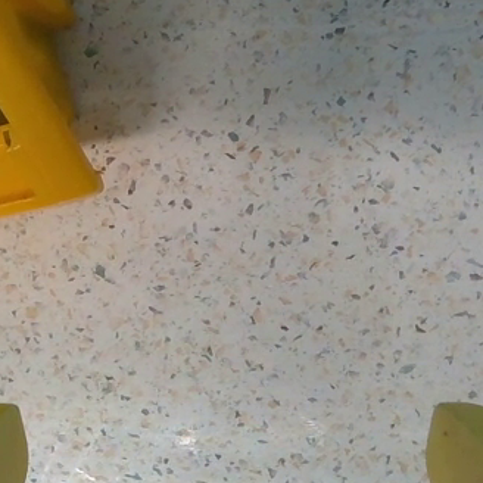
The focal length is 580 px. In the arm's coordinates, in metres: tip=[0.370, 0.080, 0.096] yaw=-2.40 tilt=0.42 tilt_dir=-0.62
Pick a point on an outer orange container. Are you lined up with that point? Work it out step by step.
Outer orange container: pixel (24, 50)
Spot straight below the gripper: (250, 315)
Gap right in the picture ≈ -0.044 m
Gap up in the picture ≈ 0.069 m
Picture right, in the arm's axes = (cos(yaw), sin(yaw)) = (cos(-2.40), sin(-2.40)) = (-0.737, -0.675)
Picture up, in the arm's axes = (-sin(yaw), cos(yaw)) = (0.675, -0.737)
Move = gap right × picture right + gap up × picture up = -0.044 × (-0.737, -0.675) + 0.069 × (0.675, -0.737) = (0.079, -0.021) m
Target = tip + move = (0.370, 0.080) + (0.079, -0.021) = (0.449, 0.059) m
Length of the move = √(0.079² + (-0.021)²) = 0.082 m
Lined up (within 0.02 m)? 0.082 ≥ 0.02, so no
